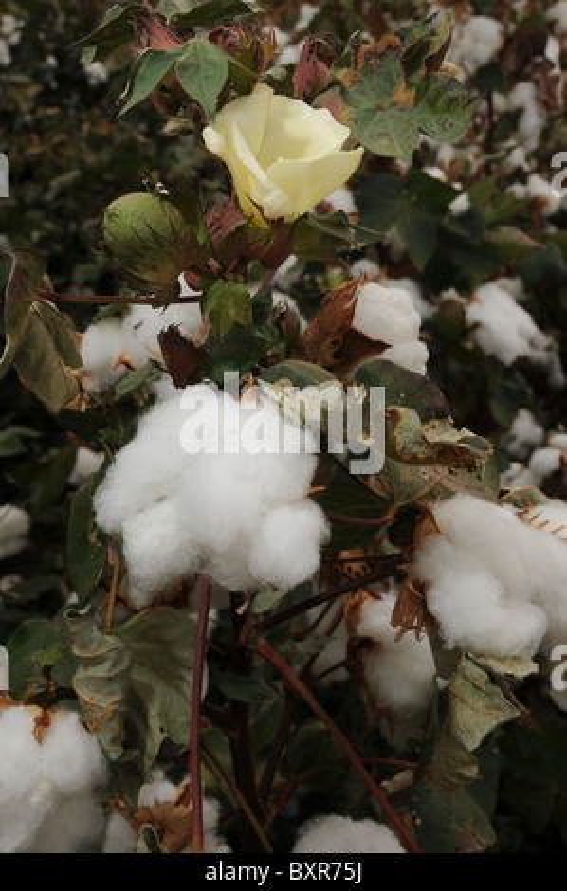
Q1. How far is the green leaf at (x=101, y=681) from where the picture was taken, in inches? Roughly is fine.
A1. 21in

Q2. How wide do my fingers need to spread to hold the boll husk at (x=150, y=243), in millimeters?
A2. 30mm

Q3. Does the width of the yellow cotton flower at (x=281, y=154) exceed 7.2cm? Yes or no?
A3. no

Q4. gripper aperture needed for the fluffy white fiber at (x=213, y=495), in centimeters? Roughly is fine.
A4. 8cm

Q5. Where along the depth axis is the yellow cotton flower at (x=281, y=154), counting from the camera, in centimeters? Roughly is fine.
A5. 52cm

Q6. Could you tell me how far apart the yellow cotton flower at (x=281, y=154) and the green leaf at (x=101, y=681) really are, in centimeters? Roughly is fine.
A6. 21cm

